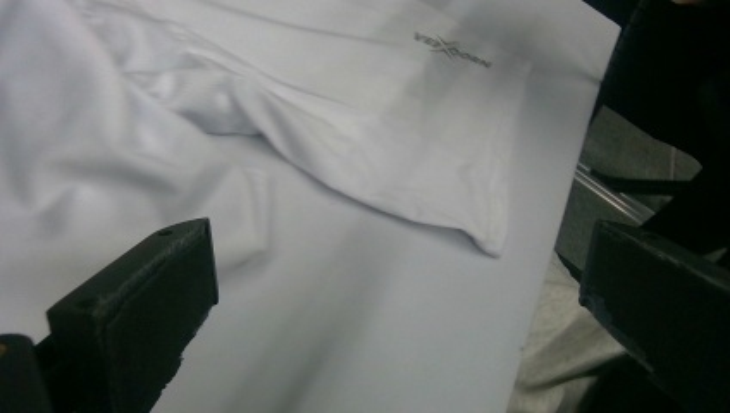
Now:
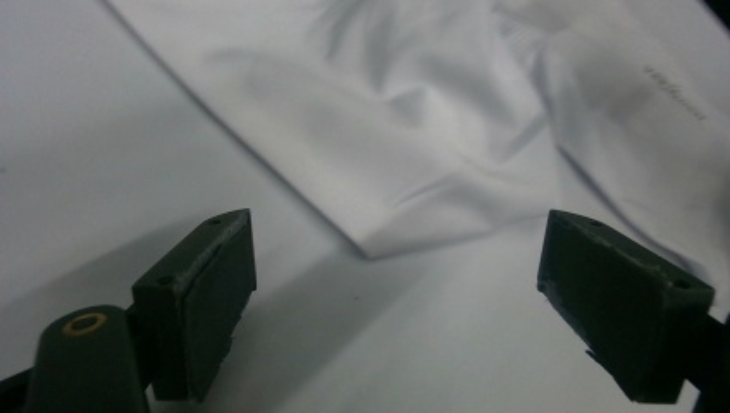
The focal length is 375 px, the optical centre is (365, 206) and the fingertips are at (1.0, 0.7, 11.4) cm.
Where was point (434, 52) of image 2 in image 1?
[63, 155]
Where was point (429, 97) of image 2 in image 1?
[79, 195]
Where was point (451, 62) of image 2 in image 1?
[82, 158]
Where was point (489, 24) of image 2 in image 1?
[128, 95]
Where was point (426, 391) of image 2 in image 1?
out of view
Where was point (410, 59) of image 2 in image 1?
[45, 167]
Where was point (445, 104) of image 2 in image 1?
[97, 195]
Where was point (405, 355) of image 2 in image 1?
out of view
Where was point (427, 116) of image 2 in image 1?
[75, 217]
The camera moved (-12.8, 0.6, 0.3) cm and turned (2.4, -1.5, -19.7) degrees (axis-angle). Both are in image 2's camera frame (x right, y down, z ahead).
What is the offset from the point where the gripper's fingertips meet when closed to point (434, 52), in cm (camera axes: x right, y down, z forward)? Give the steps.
In image 1: (63, 155)
Lens distortion: small
With the camera's turn undone = (63, 155) rotated by (-2.4, 1.5, 19.7) degrees = (113, 77)
Parallax in x = 113 − 434 = -321 px
Pixels from centre = 113 − 365 = -252 px
Depth = (focal length × move right − pixels from centre × move ahead) ÷ parallax = (375 × (-12.8) − (-252) × 0.3) ÷ (-321) = (-4800 − (-75.6)) ÷ (-321) = -4724.4 ÷ (-321) = 14.7 cm
Right of the camera = (x − centre x) × depth ÷ focal length = (434 − 365) × 14.7 ÷ 375 = 2.7 cm
Down from the camera = (y − centre y) × depth ÷ focal length = (52 − 206) × 14.7 ÷ 375 = -6.0 cm
Offset = (right, down, depth) − fingertips = (2.7, -6.0, 14.7) − (1.0, 0.7, 11.4) = (1.7, -6.7, 3.3) cm
Between the fingers? no
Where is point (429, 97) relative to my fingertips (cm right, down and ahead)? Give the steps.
In image 1: (79, 195)
Lens distortion: small
With the camera's turn undone = (79, 195) rotated by (-2.4, 1.5, 19.7) degrees = (113, 119)
Parallax in x = 113 − 429 = -316 px
Pixels from centre = 113 − 365 = -252 px
Depth = (focal length × move right − pixels from centre × move ahead) ÷ parallax = (375 × (-12.8) − (-252) × 0.3) ÷ (-316) = (-4800 − (-75.6)) ÷ (-316) = -4724.4 ÷ (-316) = 15.0 cm
Right of the camera = (x − centre x) × depth ÷ focal length = (429 − 365) × 15.0 ÷ 375 = 2.6 cm
Down from the camera = (y − centre y) × depth ÷ focal length = (97 − 206) × 15.0 ÷ 375 = -4.4 cm
Offset = (right, down, depth) − fingertips = (2.6, -4.4, 15.0) − (1.0, 0.7, 11.4) = (1.6, -5.1, 3.6) cm
Between the fingers? no
